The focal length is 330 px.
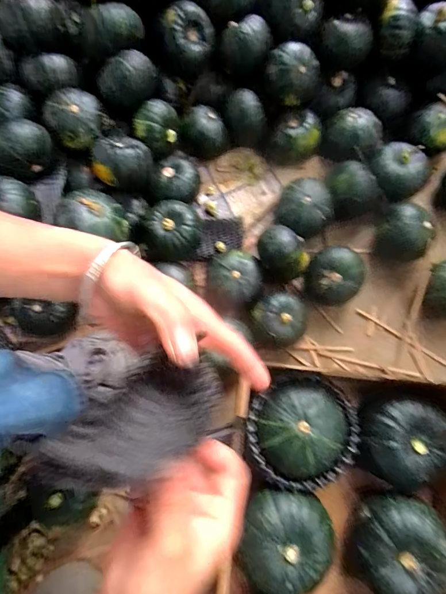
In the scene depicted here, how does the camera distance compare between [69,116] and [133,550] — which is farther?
[69,116]

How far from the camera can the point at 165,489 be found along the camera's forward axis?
20.7 centimetres

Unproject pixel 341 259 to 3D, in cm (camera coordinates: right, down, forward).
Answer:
(17.7, -5.5, 48.8)

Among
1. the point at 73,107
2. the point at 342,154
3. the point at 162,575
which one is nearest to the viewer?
the point at 162,575

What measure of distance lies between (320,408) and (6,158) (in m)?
0.529

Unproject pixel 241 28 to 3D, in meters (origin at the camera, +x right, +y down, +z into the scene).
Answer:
(0.029, -0.411, 0.501)

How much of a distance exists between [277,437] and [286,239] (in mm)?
272

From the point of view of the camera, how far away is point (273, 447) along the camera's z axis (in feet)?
1.096

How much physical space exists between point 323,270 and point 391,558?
0.342 metres

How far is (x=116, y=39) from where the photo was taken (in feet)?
1.648

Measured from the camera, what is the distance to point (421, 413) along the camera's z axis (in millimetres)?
342

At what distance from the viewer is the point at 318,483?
0.335m

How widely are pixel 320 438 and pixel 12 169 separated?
1.773 ft

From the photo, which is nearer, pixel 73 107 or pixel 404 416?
pixel 404 416

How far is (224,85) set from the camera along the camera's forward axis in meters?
0.568

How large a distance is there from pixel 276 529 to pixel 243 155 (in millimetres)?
549

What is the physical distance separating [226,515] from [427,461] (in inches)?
8.88

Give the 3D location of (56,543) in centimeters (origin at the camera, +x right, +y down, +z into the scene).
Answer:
(-23.2, 34.3, 45.6)

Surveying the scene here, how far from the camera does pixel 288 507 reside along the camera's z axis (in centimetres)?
32.9

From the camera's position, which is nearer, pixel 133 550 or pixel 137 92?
pixel 133 550

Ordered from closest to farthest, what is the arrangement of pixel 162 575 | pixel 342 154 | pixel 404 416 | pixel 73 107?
1. pixel 162 575
2. pixel 404 416
3. pixel 73 107
4. pixel 342 154

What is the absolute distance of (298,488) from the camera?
13.20 inches

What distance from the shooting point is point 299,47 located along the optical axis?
49.8cm
